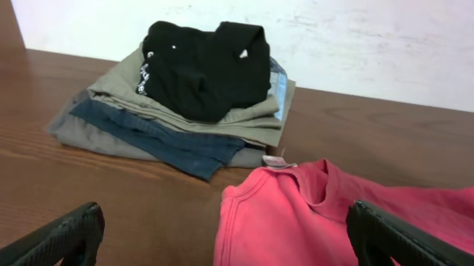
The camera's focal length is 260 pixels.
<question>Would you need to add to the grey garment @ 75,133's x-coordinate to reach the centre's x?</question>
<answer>Yes.</answer>
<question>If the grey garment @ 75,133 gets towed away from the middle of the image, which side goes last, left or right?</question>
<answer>Right.</answer>
